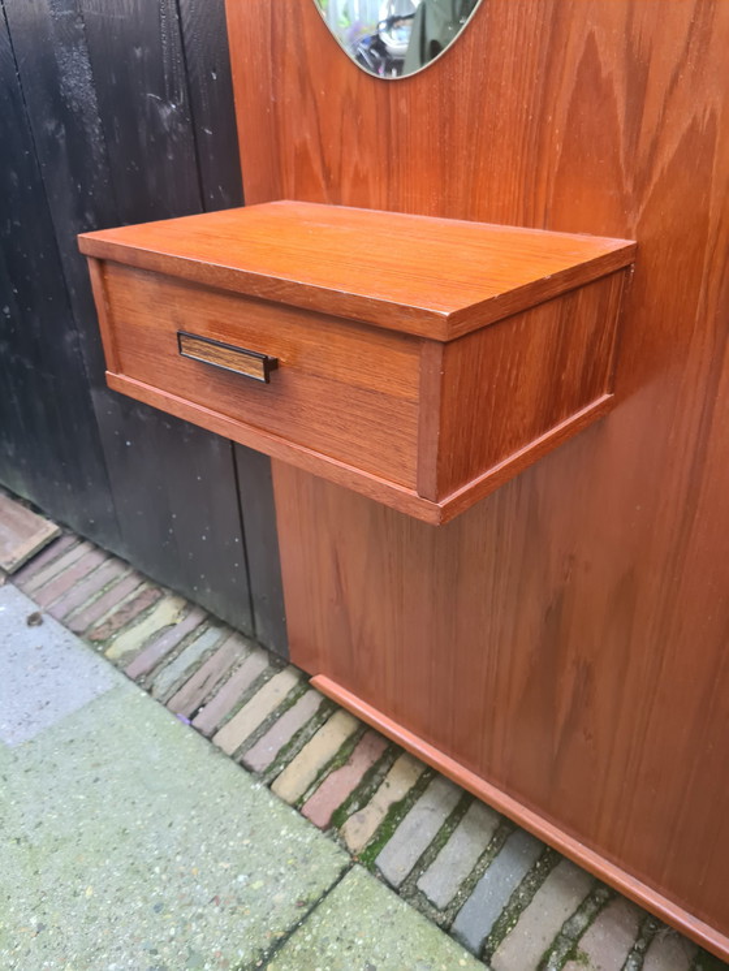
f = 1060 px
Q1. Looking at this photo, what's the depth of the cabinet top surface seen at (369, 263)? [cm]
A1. 85.0 cm

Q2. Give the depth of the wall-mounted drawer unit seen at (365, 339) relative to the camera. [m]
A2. 0.801 m

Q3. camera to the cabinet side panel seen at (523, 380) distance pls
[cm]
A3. 84.0 cm

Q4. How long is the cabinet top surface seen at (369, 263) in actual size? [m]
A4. 0.451 m

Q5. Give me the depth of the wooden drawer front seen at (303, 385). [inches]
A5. 34.2 in

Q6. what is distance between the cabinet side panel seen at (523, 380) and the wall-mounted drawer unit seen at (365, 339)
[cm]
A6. 13.5 cm

